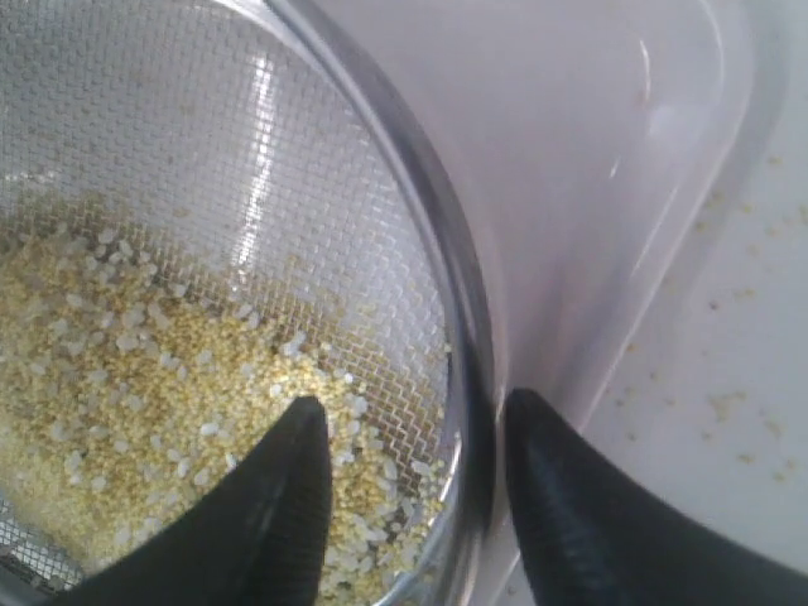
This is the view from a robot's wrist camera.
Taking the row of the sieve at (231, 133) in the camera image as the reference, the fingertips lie below it.
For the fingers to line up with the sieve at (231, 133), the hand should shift 4.2 cm left.
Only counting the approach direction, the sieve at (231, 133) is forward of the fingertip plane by 5.1 cm.
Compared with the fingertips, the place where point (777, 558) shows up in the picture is lower.
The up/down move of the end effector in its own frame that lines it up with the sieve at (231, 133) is 5.4 cm up.
